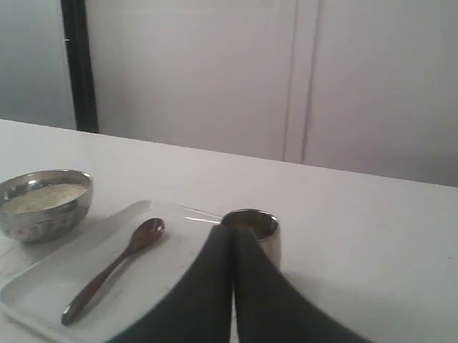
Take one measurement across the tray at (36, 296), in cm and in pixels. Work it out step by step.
True size ≈ 27.1 cm
Edges: (30, 327), (208, 214)
Size in pixels = √((208 − 30)² + (327 − 214)²) = 211 px
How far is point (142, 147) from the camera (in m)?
0.84
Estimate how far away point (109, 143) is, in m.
0.86
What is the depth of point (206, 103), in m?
1.10
